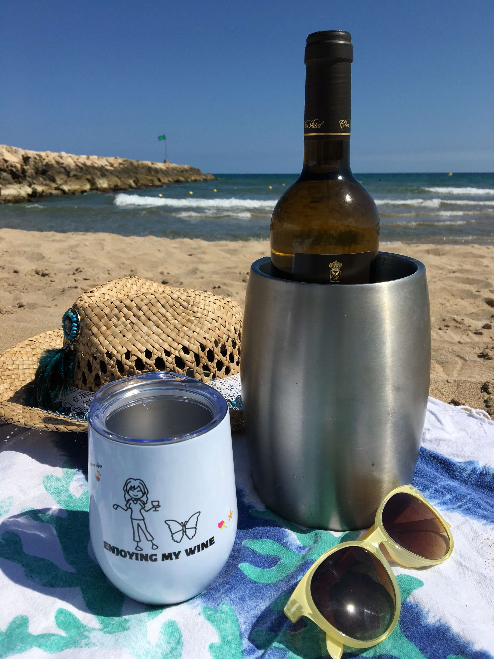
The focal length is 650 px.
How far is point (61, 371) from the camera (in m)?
0.565
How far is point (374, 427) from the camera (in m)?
0.411
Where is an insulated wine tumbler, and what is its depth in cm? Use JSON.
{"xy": [161, 485], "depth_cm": 34.0}
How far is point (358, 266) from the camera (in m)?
0.440
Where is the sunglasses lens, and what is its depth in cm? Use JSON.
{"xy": [354, 594], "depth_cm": 37.6}
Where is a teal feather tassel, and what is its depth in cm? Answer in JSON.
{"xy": [53, 377], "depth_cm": 57.5}
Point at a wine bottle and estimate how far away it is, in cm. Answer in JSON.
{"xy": [325, 180], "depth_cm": 43.2}
